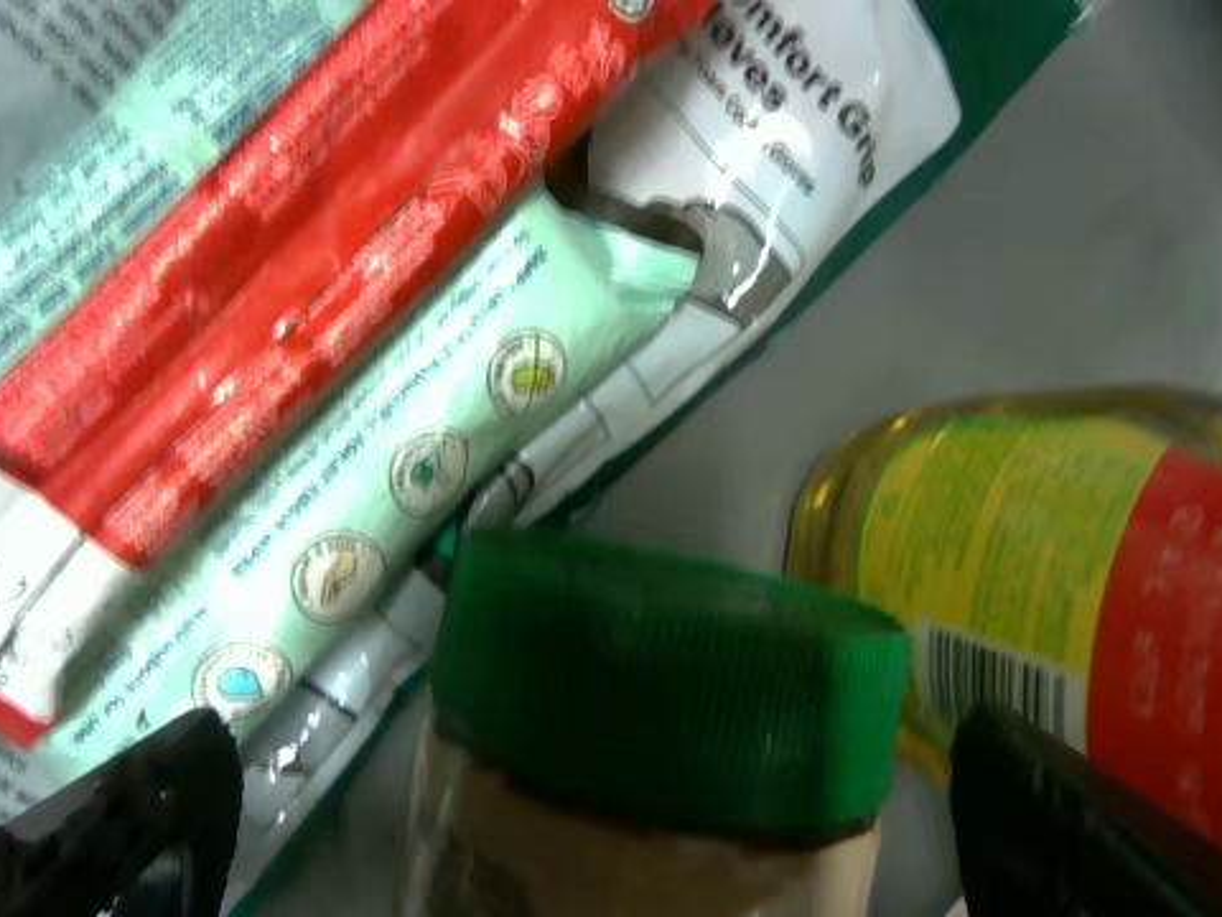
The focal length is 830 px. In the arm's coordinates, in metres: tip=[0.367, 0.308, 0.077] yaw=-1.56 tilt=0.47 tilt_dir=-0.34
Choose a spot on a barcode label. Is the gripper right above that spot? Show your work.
Barcode label: pixel (971, 673)
Spot straight below the gripper: (591, 752)
Offset right in the picture ≈ 0.051 m
Offset up in the picture ≈ 0.005 m
Picture right, in the arm's axes = (cos(yaw), sin(yaw)) = (cos(-1.56), sin(-1.56)) = (0.011, -1.000)
Picture up, in the arm's axes = (-sin(yaw), cos(yaw)) = (1.000, 0.011)
Move = offset right × picture right + offset up × picture up = 0.051 × (0.011, -1.000) + 0.005 × (1.000, 0.011) = (0.006, -0.051) m
Target = tip + move = (0.367, 0.308) + (0.006, -0.051) = (0.373, 0.257) m
Distance to move = √(0.006² + (-0.051)²) = 0.051 m
Lined up (within 0.02 m)? 0.051 ≥ 0.02, so no
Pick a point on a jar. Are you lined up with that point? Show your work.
Jar: pixel (563, 831)
Spot straight below the gripper: (591, 752)
Offset right in the picture ≈ -0.004 m
Offset up in the picture ≈ -0.003 m
Picture right, in the arm's axes = (cos(yaw), sin(yaw)) = (cos(-1.56), sin(-1.56)) = (0.011, -1.000)
Picture up, in the arm's axes = (-sin(yaw), cos(yaw)) = (1.000, 0.011)
Move = offset right × picture right + offset up × picture up = -0.004 × (0.011, -1.000) + (-0.003) × (1.000, 0.011) = (-0.003, 0.004) m
Target = tip + move = (0.367, 0.308) + (-0.003, 0.004) = (0.364, 0.312) m
Distance to move = √((-0.003)² + 0.004²) = 0.005 m
Lined up (within 0.02 m)? 0.005 < 0.02, so yes
